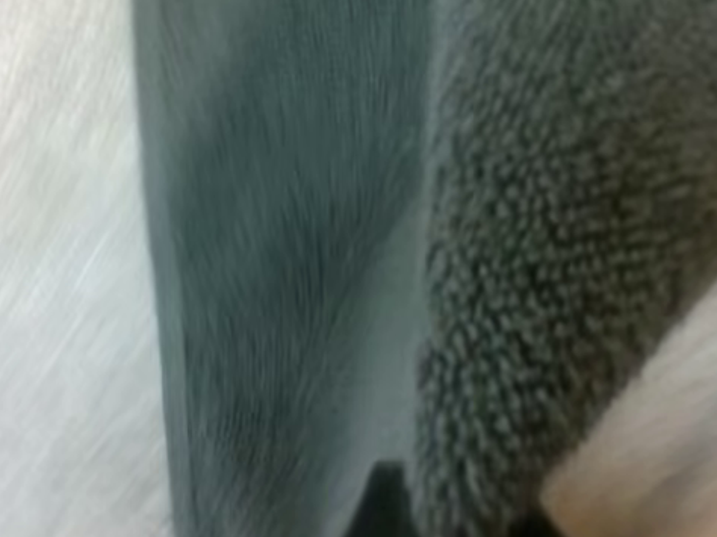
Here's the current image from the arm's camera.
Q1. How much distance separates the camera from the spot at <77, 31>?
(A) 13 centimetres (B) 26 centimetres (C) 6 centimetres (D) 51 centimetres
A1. B

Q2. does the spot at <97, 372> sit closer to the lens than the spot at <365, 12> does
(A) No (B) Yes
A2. A

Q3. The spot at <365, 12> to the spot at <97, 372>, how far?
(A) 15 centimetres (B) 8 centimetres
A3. A

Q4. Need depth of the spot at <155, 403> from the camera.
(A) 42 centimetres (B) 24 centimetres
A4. B

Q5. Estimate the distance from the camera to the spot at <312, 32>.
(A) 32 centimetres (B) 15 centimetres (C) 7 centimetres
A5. B

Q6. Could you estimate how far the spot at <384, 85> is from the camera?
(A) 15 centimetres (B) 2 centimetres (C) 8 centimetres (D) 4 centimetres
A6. A

